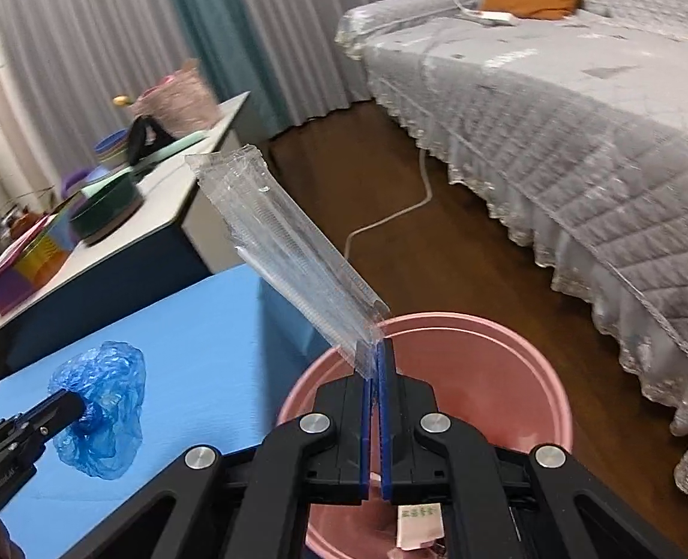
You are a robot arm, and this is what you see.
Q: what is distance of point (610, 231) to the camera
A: approx. 37.0 cm
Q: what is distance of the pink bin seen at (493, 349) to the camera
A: approx. 32.0 cm
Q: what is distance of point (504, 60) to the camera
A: approx. 50.2 cm
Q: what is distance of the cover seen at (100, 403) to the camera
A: approx. 19.3 cm
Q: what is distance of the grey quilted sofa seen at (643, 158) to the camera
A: approx. 26.6 cm
